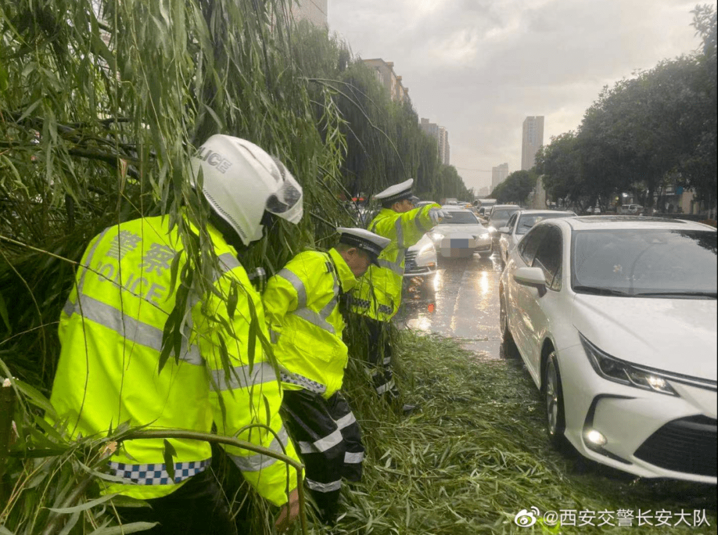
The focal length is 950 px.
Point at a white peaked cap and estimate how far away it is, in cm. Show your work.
Pixel: (363, 240)
Opposite edges: (337, 231), (385, 246)
Apparent size = √((385 − 337)² + (246 − 231)²) = 50 px
True size ≈ 25.3 cm
Distance from the camera = focal length × true size / apparent size = 950 × 25.3 / 50 = 480.7 cm
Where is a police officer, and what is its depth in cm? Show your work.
Pixel: (320, 359)
Opposite edges: (324, 520), (337, 230)
Apparent size = √((337 − 324)² + (520 − 230)²) = 290 px
True size ≈ 128.9 cm
Distance from the camera = focal length × true size / apparent size = 950 × 128.9 / 290 = 422.3 cm
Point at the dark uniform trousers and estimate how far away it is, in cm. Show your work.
Pixel: (324, 445)
Opposite edges: (312, 392), (333, 520)
Apparent size = √((333 − 312)² + (520 − 392)²) = 130 px
True size ≈ 56.5 cm
Distance from the camera = focal length × true size / apparent size = 950 × 56.5 / 130 = 412.9 cm
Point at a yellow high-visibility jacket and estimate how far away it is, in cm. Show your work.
Pixel: (184, 385)
Opposite edges: (93, 240), (276, 503)
Apparent size = √((276 − 93)² + (503 − 240)²) = 320 px
True size ≈ 103.7 cm
Distance from the camera = focal length × true size / apparent size = 950 × 103.7 / 320 = 307.9 cm
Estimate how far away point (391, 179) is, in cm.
528.5
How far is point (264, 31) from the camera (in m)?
3.913
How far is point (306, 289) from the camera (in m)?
4.118
